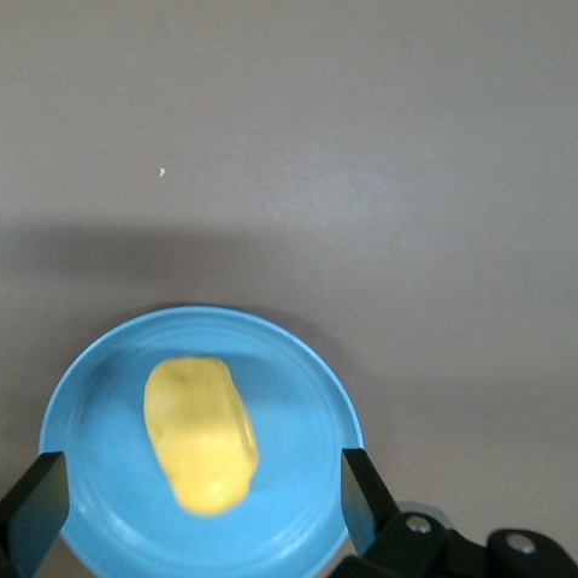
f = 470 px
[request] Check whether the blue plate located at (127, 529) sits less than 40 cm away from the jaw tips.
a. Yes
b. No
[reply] a
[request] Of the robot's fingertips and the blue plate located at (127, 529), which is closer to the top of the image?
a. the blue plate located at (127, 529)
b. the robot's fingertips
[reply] b
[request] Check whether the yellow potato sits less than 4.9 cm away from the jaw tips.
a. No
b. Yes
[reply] a
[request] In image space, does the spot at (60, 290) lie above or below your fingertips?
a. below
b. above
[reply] b
